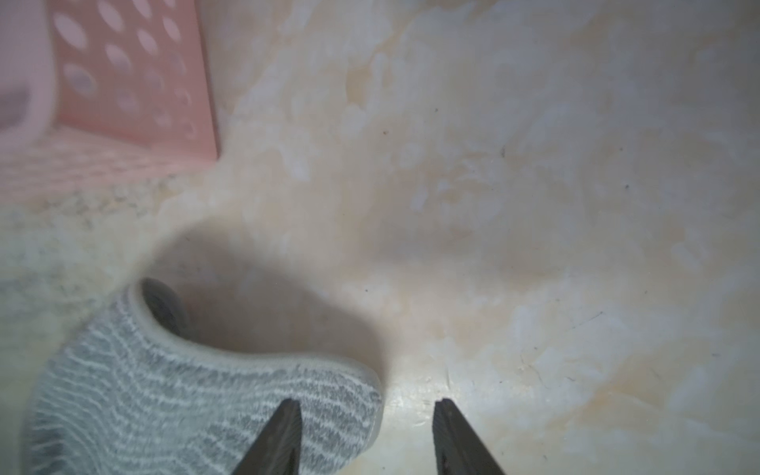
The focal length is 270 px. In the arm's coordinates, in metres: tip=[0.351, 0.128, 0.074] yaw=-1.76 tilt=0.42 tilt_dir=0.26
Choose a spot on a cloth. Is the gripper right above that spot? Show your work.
Cloth: pixel (184, 403)
Where the gripper would land: (397, 330)
Gap right in the image ≈ -0.101 m
Gap up in the image ≈ -0.025 m
Image right, in the arm's axes = (cos(yaw), sin(yaw)) = (cos(-1.76), sin(-1.76)) = (-0.188, -0.982)
Image up, in the arm's axes = (-sin(yaw), cos(yaw)) = (0.982, -0.188)
Move = gap right × image right + gap up × image up = -0.101 × (-0.188, -0.982) + (-0.025) × (0.982, -0.188) = (-0.006, 0.104) m
Target = tip + move = (0.351, 0.128) + (-0.006, 0.104) = (0.345, 0.232) m
Distance to move = √((-0.006)² + 0.104²) = 0.104 m
Lined up (within 0.02 m)? 0.104 ≥ 0.02, so no
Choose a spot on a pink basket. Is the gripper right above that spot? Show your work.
Pink basket: pixel (122, 82)
Where the gripper would land: (397, 330)
Gap right in the image ≈ -0.104 m
Gap up in the image ≈ 0.110 m
Image right, in the arm's axes = (cos(yaw), sin(yaw)) = (cos(-1.76), sin(-1.76)) = (-0.188, -0.982)
Image up, in the arm's axes = (-sin(yaw), cos(yaw)) = (0.982, -0.188)
Move = gap right × image right + gap up × image up = -0.104 × (-0.188, -0.982) + 0.110 × (0.982, -0.188) = (0.128, 0.081) m
Target = tip + move = (0.351, 0.128) + (0.128, 0.081) = (0.479, 0.209) m
Distance to move = √(0.128² + 0.081²) = 0.151 m
Lined up (within 0.02 m)? 0.151 ≥ 0.02, so no
